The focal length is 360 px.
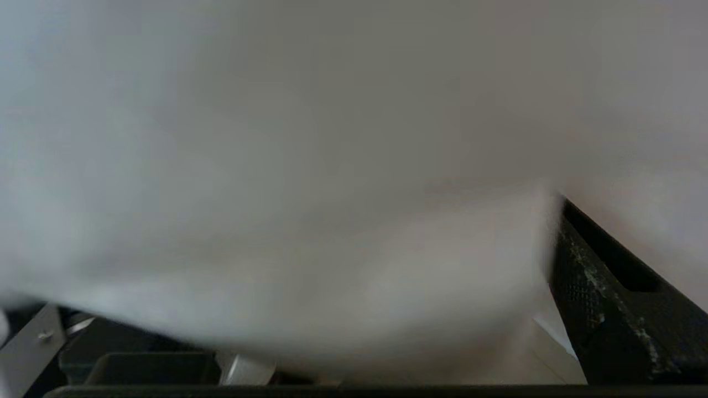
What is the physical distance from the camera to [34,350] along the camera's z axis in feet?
0.970
